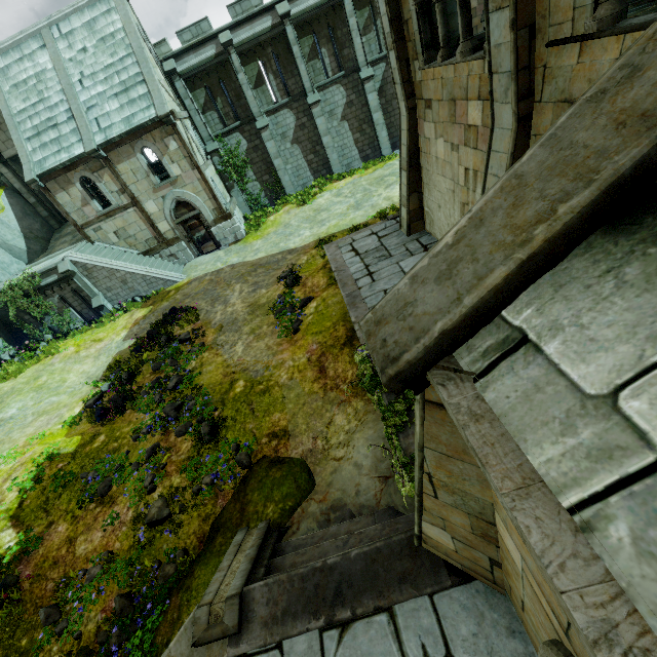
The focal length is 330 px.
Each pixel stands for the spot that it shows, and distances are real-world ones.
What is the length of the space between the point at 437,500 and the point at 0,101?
2779cm

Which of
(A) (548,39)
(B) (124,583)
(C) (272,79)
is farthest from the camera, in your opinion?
(C) (272,79)

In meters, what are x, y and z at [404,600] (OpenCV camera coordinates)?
(0.96, 3.41, 4.12)

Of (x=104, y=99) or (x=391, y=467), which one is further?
(x=104, y=99)

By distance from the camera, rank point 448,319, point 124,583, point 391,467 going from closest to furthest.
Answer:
point 448,319, point 391,467, point 124,583

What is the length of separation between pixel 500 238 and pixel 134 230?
23.5 m

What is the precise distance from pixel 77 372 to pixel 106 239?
932cm

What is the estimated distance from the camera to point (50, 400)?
13828 millimetres

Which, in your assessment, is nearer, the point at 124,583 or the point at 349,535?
the point at 349,535

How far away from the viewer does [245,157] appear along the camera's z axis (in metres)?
22.9

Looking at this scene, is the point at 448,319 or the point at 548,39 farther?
the point at 548,39

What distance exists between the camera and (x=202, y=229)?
2292cm

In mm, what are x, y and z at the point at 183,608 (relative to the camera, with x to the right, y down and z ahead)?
(-2572, 4953, 5816)

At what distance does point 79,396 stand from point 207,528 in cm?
1037

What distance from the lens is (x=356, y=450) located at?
6.94m

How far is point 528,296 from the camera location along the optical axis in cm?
157

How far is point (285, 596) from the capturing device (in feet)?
15.1

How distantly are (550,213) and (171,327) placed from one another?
16.2m

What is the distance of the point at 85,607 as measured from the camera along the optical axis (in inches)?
263

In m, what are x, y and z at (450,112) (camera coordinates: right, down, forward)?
(2.76, -4.91, 7.46)

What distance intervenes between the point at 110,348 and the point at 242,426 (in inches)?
445

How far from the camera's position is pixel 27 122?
17.9 m

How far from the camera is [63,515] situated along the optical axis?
28.7 feet
